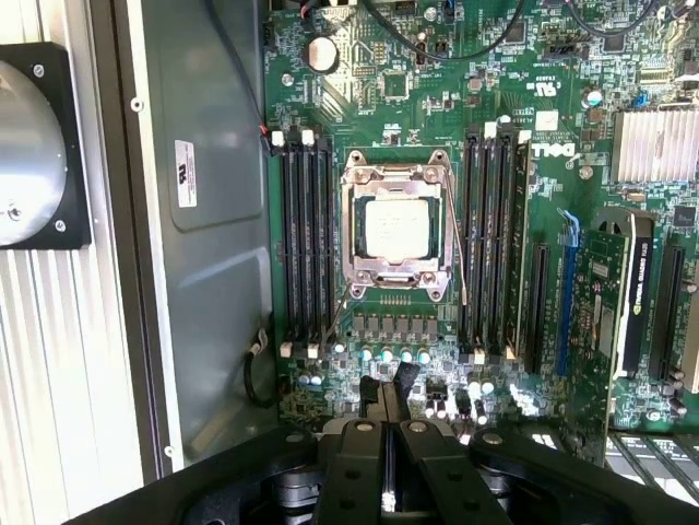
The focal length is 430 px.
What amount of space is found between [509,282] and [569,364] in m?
0.07

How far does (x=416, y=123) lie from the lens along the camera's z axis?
0.28m

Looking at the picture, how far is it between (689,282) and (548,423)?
131 millimetres

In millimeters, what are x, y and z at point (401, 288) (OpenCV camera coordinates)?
(36, 14, 297)

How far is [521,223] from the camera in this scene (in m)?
0.26

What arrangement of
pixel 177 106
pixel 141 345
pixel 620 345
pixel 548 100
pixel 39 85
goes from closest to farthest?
pixel 141 345, pixel 177 106, pixel 620 345, pixel 548 100, pixel 39 85

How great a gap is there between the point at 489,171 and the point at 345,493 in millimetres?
246

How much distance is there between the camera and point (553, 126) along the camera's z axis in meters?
0.27

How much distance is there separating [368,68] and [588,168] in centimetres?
15.6

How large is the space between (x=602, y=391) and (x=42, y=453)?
19.32 inches

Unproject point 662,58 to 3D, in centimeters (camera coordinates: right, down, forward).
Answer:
(18.8, -12.5, 25.5)

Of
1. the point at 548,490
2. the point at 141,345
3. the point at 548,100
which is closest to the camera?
the point at 548,490

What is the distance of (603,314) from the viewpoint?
0.763 ft

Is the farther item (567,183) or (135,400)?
(567,183)

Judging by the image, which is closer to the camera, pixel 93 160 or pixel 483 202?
pixel 483 202

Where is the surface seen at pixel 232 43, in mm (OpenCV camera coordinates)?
(-67, -128, 245)

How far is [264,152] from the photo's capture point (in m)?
0.29

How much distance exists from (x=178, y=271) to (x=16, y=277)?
28.8 centimetres

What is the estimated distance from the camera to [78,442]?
0.41 meters

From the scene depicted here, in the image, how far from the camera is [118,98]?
0.499 ft

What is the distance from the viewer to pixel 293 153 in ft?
0.96

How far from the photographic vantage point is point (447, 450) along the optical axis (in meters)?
0.10

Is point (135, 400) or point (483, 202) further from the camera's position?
point (483, 202)
